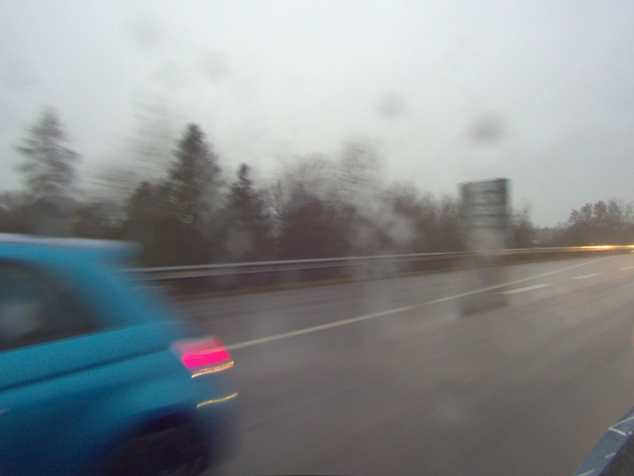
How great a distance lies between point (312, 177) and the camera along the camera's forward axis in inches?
1165

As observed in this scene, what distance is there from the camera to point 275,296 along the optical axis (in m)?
9.19

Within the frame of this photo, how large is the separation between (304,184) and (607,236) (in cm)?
4328

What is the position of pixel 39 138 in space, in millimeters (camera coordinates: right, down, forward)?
(-26011, -8936, 36057)

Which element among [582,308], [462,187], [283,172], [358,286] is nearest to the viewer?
[582,308]

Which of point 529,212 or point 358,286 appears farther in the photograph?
point 529,212

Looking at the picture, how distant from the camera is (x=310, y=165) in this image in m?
33.6

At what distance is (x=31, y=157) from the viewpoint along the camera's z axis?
3642 centimetres

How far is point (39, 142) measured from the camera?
35.6m

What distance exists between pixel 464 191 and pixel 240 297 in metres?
19.0

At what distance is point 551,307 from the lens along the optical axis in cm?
834

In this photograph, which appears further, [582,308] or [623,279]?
[623,279]

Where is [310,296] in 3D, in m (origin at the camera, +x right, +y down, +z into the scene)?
(-0.16, 1.35, 9.41)

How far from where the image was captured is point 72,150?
38113mm

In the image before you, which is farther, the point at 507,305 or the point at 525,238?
the point at 525,238

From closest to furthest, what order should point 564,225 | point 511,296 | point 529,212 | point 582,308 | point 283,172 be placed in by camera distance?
point 582,308 < point 511,296 < point 283,172 < point 529,212 < point 564,225

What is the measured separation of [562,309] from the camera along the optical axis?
794cm

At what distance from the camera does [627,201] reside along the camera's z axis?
5983cm

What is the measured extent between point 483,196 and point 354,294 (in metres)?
16.8

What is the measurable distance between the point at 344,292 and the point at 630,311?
229 inches

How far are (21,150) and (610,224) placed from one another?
75.6 meters

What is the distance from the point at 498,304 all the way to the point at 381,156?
10.3m

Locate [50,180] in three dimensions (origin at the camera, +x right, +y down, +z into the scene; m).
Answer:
(-24.66, -5.10, 35.66)
